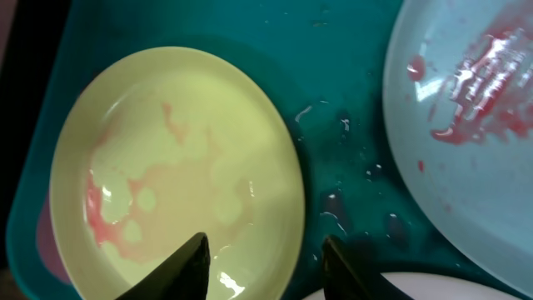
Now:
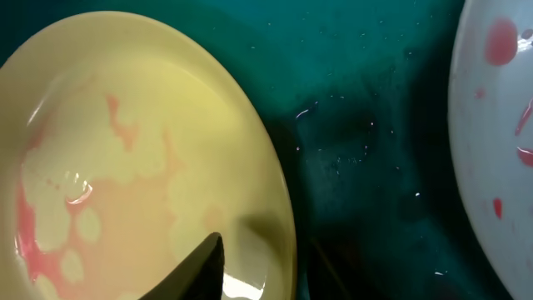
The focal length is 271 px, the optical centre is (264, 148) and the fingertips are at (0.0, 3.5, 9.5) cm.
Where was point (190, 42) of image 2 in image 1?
[232, 67]
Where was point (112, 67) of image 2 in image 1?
[166, 82]
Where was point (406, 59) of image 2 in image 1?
[367, 78]
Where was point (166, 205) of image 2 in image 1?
[210, 183]
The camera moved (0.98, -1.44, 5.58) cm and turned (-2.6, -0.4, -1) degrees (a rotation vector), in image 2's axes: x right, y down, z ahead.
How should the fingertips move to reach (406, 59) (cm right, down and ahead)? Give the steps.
Match in image 1: (367, 78)
Lens distortion: small
With the camera's turn undone = (367, 78) rotated by (2.6, 0.4, 1) degrees = (372, 66)
Disparity in x = 372 − 406 = -34 px
Pixels from centre = 372 − 264 = 108 px
Depth = (focal length × move right − pixels from centre × move ahead) / disparity = (271 × 0.98 − 108 × 5.58) / (-34) = (265.58 − 602.64) / (-34) = -337.06 / (-34) = 9.9 cm
Right of the camera = (x − centre x) × depth / focal length = (406 − 264) × 9.9 / 271 = 5.2 cm
Down from the camera = (y − centre y) × depth / focal length = (59 − 148) × 9.9 / 271 = -3.3 cm
From the fingertips = (right, down, depth) − fingertips = (5.2, -3.3, 9.9) − (0.0, 3.5, 9.5) = (5.2, -6.8, 0.4) cm
If I closed now, would that point be between the fingertips? no
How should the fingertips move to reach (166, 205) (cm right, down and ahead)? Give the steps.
Match in image 1: (210, 183)
Lens distortion: small
With the camera's turn undone = (210, 183) rotated by (2.6, 0.4, 1) degrees = (212, 170)
Disparity in x = 212 − 166 = 46 px
Pixels from centre = 212 − 264 = -52 px
Depth = (focal length × move right − pixels from centre × move ahead) / disparity = (271 × 0.98 − (-52) × 5.58) / 46 = (265.58 − (-290.16)) / 46 = 555.74 / 46 = 12.1 cm
Right of the camera = (x − centre x) × depth / focal length = (166 − 264) × 12.1 / 271 = -4.4 cm
Down from the camera = (y − centre y) × depth / focal length = (205 − 148) × 12.1 / 271 = 2.5 cm
From the fingertips = (right, down, depth) − fingertips = (-4.4, 2.5, 12.1) − (0.0, 3.5, 9.5) = (-4.4, -1.0, 2.6) cm
If I closed now, would that point be between the fingertips? no
